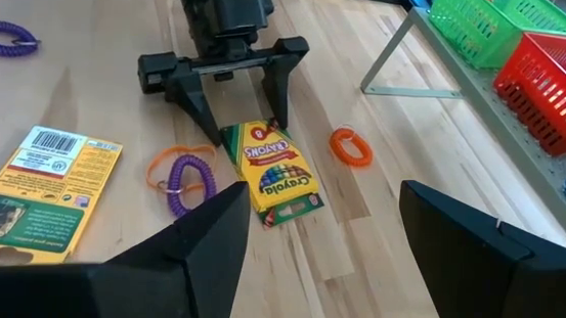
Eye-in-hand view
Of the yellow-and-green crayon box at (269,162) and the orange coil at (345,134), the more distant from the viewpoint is the orange coil.
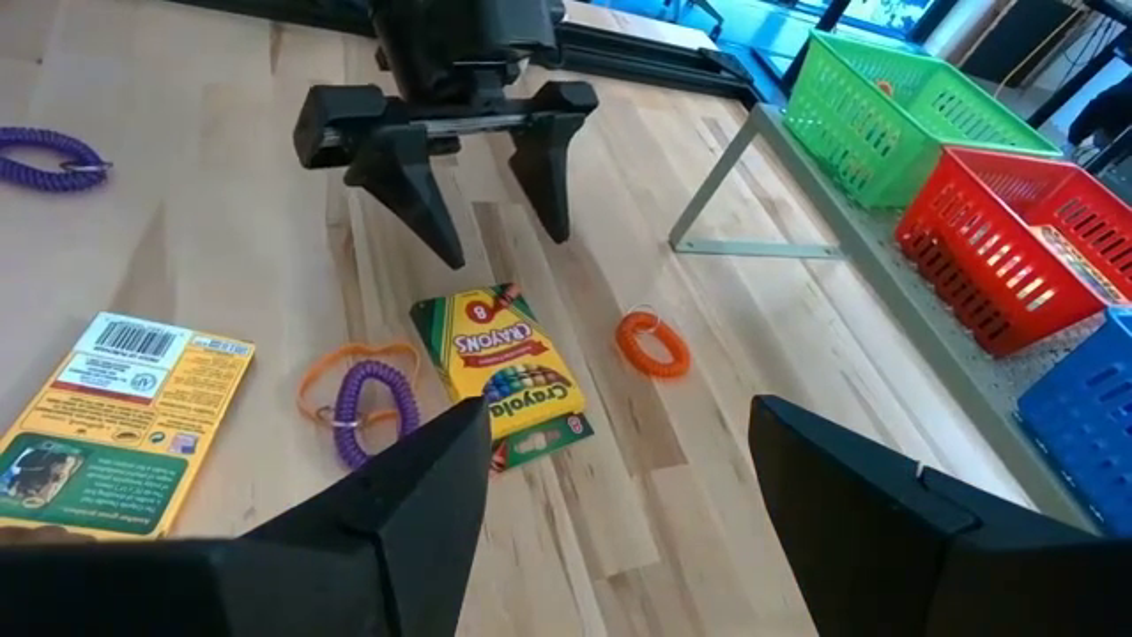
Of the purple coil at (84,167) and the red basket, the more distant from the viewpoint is the purple coil.
